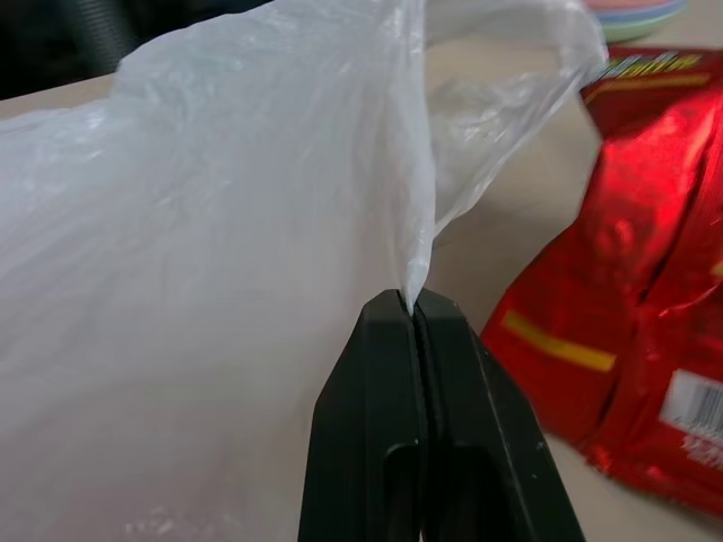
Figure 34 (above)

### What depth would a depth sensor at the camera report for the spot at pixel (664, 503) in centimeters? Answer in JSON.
{"estimate_cm": 15.4}

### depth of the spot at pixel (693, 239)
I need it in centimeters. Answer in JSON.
{"estimate_cm": 14.0}

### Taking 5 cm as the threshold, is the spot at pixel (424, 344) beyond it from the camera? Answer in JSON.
{"estimate": true}

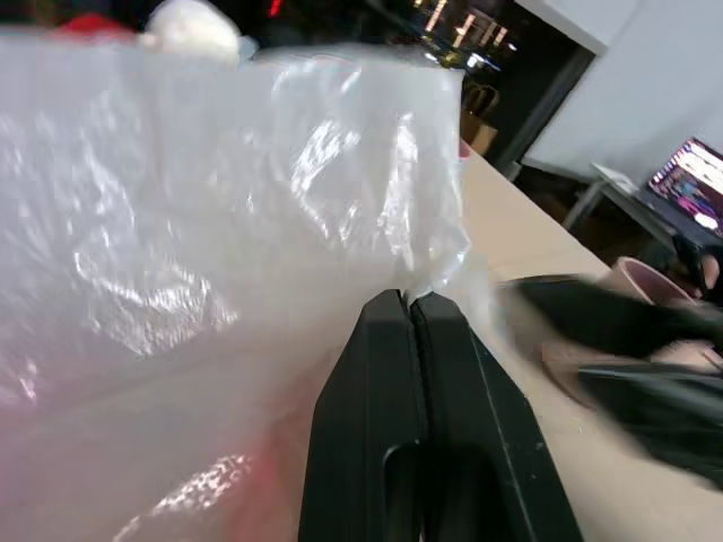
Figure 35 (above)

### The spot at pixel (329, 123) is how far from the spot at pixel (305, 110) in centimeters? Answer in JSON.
{"estimate_cm": 0.6}

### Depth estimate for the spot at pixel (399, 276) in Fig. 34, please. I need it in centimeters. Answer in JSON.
{"estimate_cm": 9.0}

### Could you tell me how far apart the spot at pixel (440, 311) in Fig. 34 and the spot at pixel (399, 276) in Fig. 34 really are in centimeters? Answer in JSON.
{"estimate_cm": 1.6}

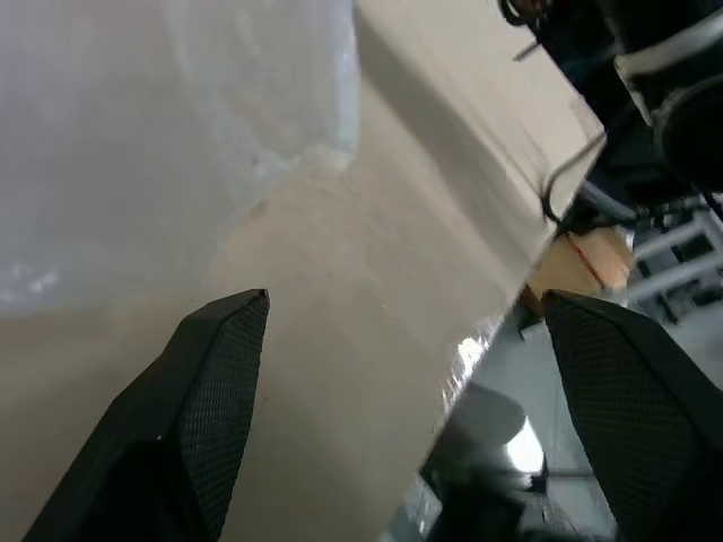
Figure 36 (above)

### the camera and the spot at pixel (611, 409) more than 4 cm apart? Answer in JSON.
{"estimate": true}

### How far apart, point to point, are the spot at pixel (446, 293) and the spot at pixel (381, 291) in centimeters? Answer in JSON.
{"estimate_cm": 4.3}

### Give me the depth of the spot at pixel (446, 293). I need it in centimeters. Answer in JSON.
{"estimate_cm": 21.5}

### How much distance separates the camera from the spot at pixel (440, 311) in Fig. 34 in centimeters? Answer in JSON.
{"estimate_cm": 7.6}

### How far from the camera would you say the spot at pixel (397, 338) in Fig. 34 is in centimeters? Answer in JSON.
{"estimate_cm": 6.9}

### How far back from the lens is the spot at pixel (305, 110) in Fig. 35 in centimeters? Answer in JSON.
{"estimate_cm": 10.2}

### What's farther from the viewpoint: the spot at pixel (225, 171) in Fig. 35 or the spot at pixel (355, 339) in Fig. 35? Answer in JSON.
{"estimate": "spot at pixel (225, 171) in Fig. 35"}

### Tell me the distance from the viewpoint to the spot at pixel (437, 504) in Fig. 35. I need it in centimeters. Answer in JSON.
{"estimate_cm": 6.0}

